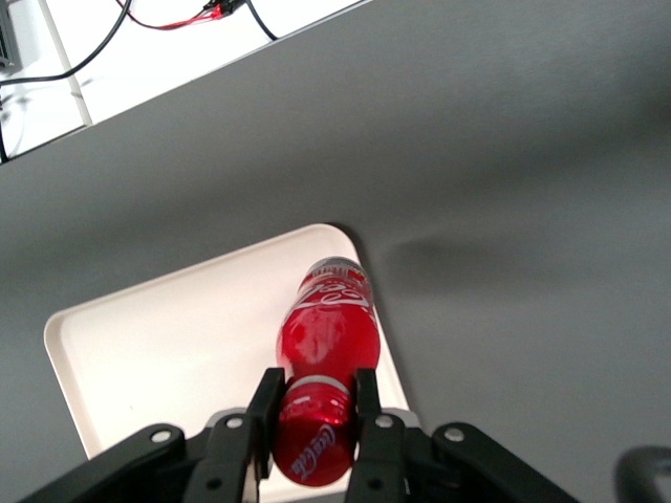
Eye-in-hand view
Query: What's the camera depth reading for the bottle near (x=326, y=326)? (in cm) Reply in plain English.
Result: Around 16.4 cm.
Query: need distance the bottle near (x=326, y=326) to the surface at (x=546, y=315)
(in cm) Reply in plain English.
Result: It comes to 27.1 cm.
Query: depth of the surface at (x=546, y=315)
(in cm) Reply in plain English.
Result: Around 35.6 cm.
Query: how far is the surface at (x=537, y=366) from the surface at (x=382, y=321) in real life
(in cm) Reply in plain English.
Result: Straight line: 14.5 cm.
